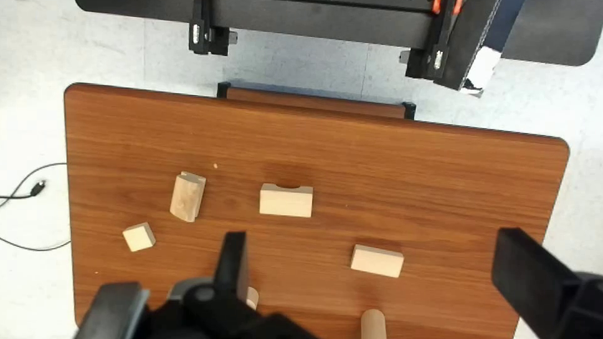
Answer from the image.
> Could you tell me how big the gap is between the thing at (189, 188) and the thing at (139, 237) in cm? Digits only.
5.0
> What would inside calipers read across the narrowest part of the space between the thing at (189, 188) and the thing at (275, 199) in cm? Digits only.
6.9
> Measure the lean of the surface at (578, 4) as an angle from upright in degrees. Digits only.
88
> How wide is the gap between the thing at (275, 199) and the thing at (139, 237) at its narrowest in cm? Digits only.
14.6
